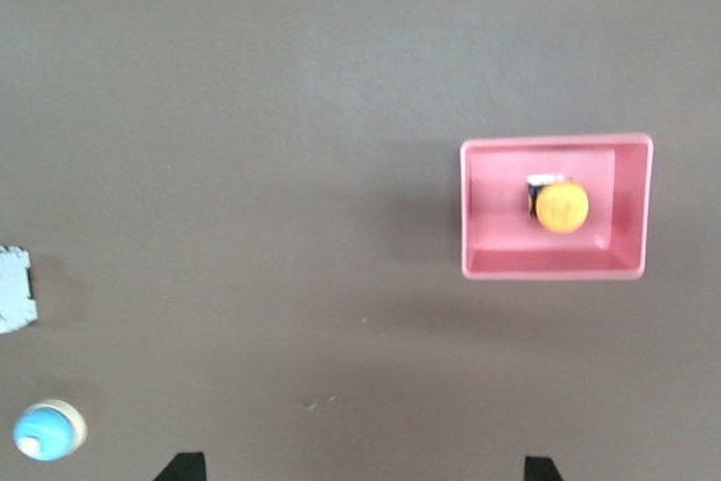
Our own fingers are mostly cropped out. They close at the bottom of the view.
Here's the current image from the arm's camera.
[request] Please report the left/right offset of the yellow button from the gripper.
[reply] 13.2 cm to the right
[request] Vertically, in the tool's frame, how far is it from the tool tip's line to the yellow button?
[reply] 8.5 cm up
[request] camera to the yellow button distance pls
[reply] 41.0 cm
